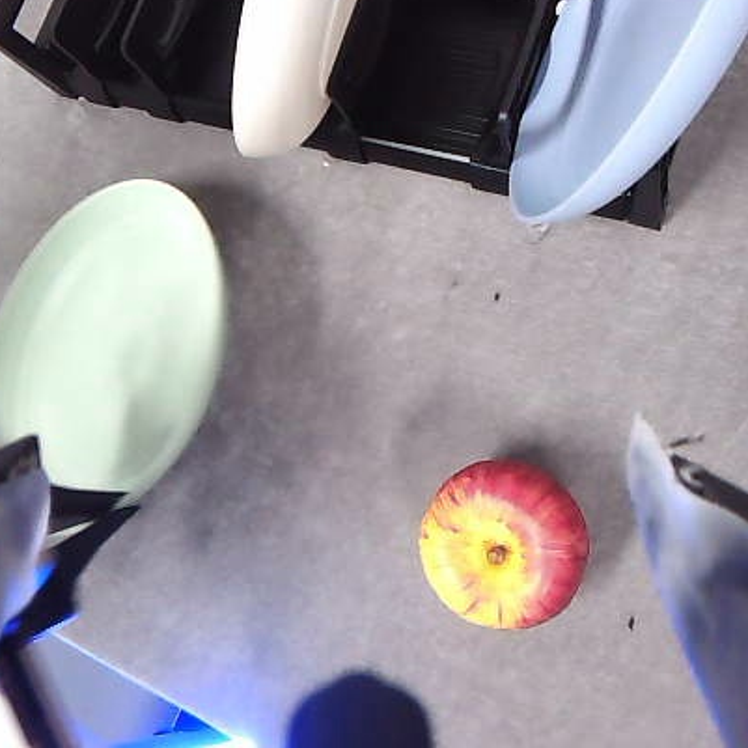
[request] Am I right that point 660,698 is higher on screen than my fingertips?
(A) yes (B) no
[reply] B
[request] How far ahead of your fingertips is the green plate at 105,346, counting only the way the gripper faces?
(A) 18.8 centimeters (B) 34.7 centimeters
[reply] B
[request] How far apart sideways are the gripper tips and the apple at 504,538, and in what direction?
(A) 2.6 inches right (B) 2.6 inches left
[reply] A
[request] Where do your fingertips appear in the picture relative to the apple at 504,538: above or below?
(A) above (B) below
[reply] A
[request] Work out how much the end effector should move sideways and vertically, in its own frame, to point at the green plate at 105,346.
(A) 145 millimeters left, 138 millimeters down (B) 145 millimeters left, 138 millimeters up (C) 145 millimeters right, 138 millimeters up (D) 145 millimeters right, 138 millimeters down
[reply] A
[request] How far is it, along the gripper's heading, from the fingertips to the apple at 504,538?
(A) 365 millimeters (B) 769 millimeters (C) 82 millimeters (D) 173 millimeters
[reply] D
